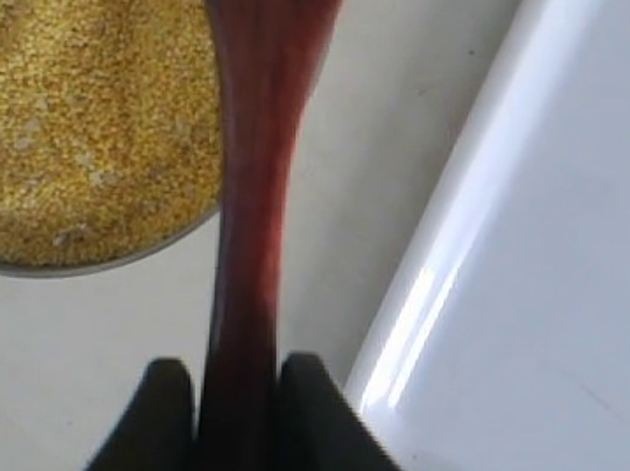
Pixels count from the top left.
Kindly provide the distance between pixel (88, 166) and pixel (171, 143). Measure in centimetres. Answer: ~2.2 centimetres
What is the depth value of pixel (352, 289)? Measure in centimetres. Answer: That's 27.2 centimetres.
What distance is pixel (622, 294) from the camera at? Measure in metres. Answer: Pixel (622, 294) sits about 0.260 metres away.
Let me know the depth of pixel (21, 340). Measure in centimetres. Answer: Roughly 29.2 centimetres from the viewpoint.
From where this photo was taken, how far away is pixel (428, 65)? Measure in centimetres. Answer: Its depth is about 25.5 centimetres.
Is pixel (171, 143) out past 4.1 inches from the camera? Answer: Yep
